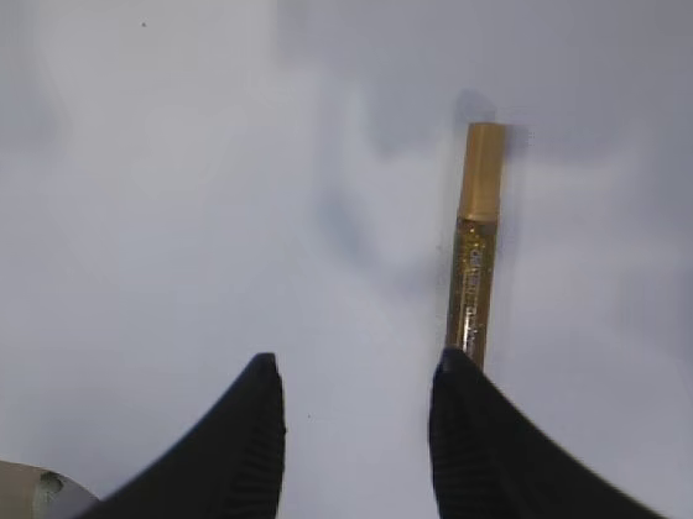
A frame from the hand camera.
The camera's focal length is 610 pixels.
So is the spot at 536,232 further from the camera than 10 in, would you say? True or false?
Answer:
false
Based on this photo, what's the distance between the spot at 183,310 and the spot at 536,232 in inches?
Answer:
Approximately 5.6 in.
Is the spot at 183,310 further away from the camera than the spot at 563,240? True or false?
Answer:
true
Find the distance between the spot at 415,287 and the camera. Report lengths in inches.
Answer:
About 8.8 in from the camera.
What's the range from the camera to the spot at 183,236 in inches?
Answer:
9.5 in.
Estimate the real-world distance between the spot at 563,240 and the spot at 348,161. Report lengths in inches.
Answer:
Estimated: 3.2 in.
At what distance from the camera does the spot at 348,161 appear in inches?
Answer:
Maybe 8.6 in.
